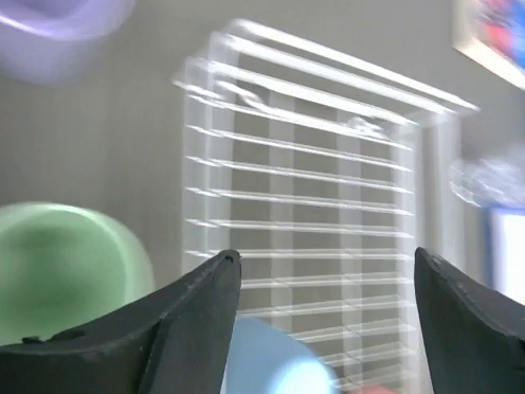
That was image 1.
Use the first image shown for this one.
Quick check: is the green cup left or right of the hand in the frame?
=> Left
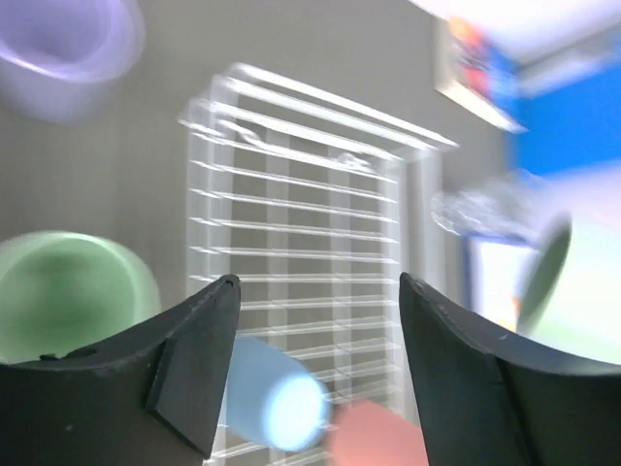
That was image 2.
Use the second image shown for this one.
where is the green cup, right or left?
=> Left
